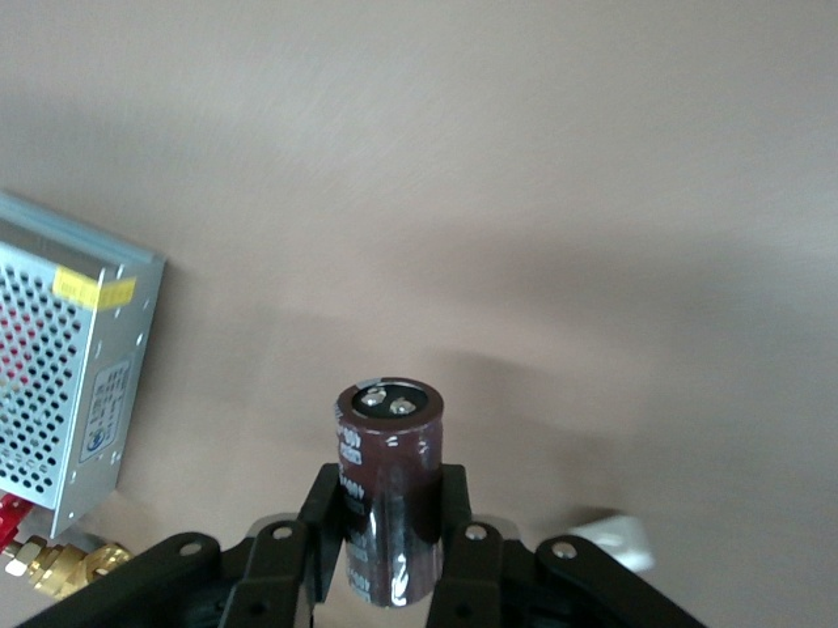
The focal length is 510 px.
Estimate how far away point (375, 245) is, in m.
0.211
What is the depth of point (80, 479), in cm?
22.7
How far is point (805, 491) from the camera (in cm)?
21.1
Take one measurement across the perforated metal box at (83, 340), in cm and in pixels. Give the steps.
Physical span ≈ 13.7 cm
Edge pixels: (83, 224), (83, 514)
Span in the image = 514 − 224 = 290 px
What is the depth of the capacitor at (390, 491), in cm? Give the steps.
Physical span ≈ 2.7 cm
Edge pixels: (345, 491), (440, 491)
Span in the image = 440 − 345 = 95 px
Distance = focal length × physical span ÷ span in the image = 510 × 2.7 ÷ 95 = 14.5 cm
